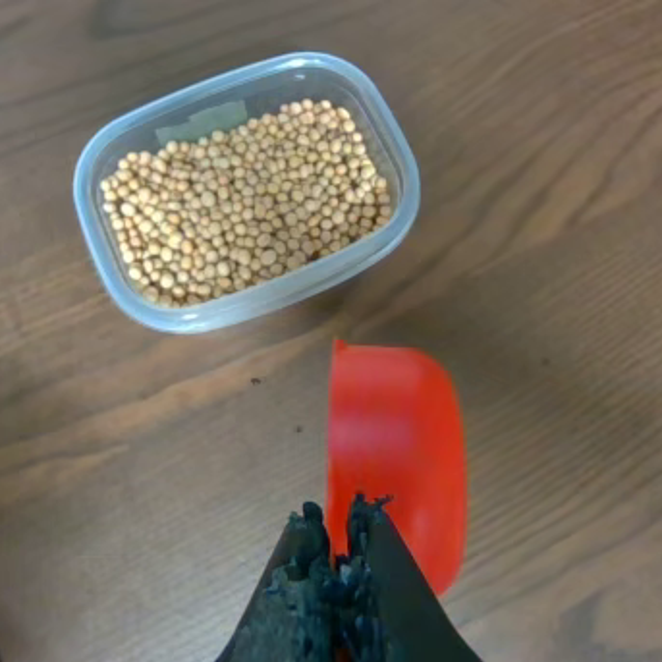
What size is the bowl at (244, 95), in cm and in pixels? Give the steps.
Actual span ≈ 15.8 cm
Opposite edges: (93, 256), (398, 129)
Apparent span = sqrt((398 - 93)^2 + (256 - 129)^2) = 330 px
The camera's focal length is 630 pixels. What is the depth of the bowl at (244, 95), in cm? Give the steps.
Depth = focal length * actual span / apparent span = 630 * 15.8 / 330 = 30.2 cm
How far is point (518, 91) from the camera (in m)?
0.40
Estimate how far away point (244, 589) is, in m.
0.32
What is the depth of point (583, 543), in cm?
33.3
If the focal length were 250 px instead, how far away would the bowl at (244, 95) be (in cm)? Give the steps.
Depth = focal length * actual span / apparent span = 250 * 15.8 / 330 = 12.0 cm
